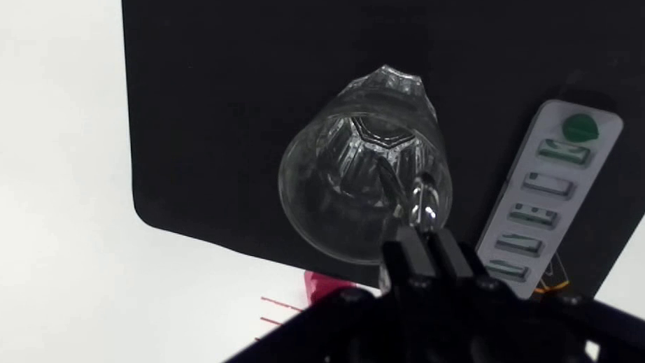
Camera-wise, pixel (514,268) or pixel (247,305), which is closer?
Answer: pixel (514,268)
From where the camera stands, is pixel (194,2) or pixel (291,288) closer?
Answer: pixel (194,2)
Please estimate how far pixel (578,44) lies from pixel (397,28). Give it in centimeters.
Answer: 10.5
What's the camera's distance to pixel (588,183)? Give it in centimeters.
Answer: 30.5
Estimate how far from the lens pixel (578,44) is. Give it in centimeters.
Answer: 27.9
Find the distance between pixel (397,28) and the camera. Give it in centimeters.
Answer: 29.7
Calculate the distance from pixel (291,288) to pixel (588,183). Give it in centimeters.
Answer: 24.2
